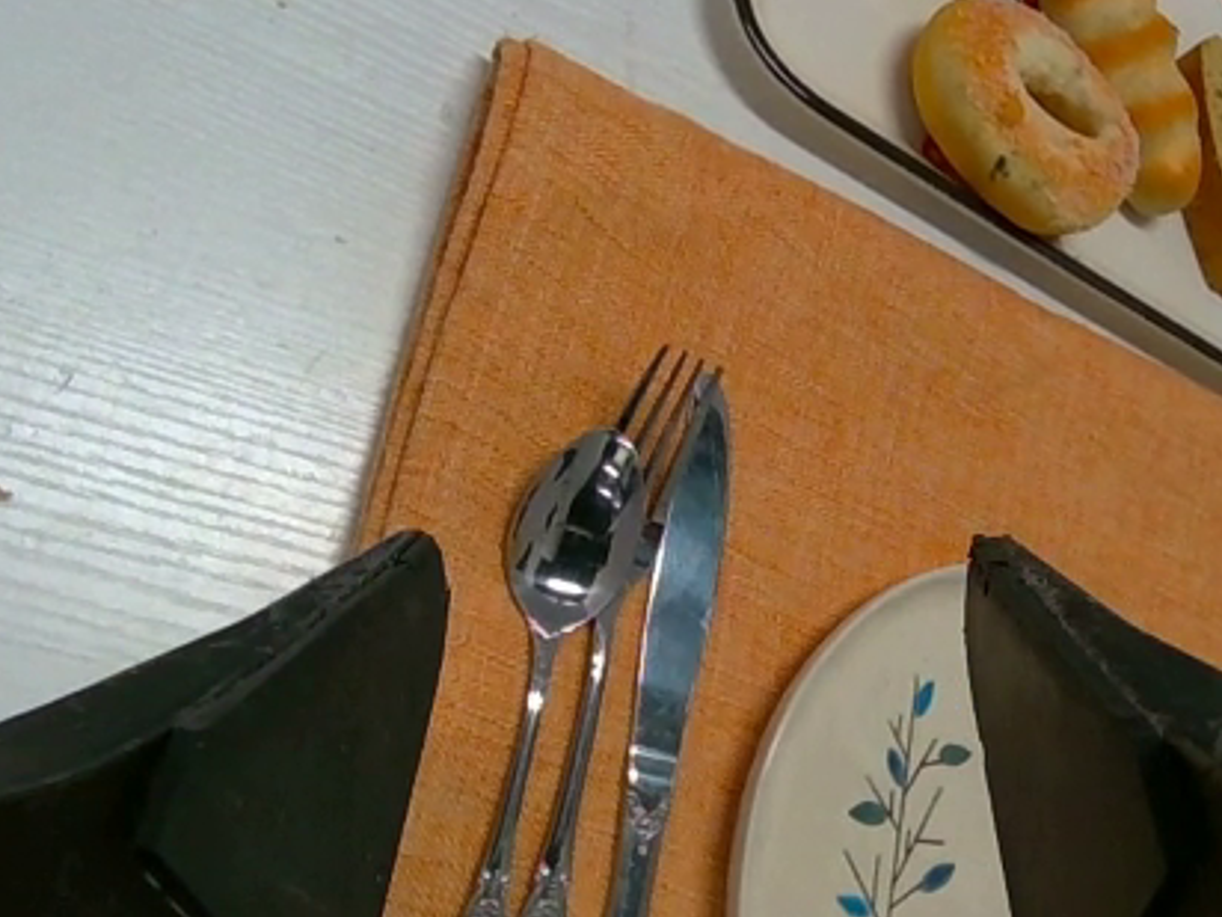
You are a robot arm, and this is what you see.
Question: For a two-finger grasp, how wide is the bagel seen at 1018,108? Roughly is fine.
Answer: 94 millimeters.

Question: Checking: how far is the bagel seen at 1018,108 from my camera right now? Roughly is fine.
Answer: 401 millimeters.

